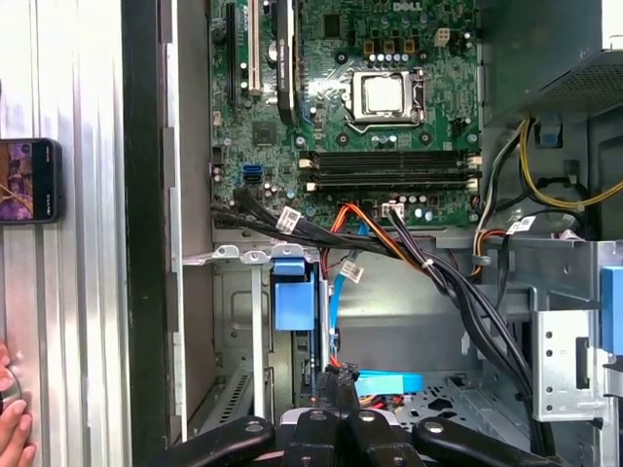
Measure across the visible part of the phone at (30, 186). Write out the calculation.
True size ~ 7.9 cm
Opposite edges: (30, 139), (30, 223)
Size in the image = 223 - 139 = 84 px
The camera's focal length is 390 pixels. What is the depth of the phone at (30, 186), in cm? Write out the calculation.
Distance = focal length * true size / size in the image = 390 * 7.9 / 84 = 36.7 cm
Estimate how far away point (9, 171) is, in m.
0.358
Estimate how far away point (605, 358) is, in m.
0.209
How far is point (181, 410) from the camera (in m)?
0.204
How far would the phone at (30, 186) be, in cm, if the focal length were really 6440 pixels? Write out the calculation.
Distance = focal length * true size / size in the image = 6440 * 7.9 / 84 = 605.7 cm
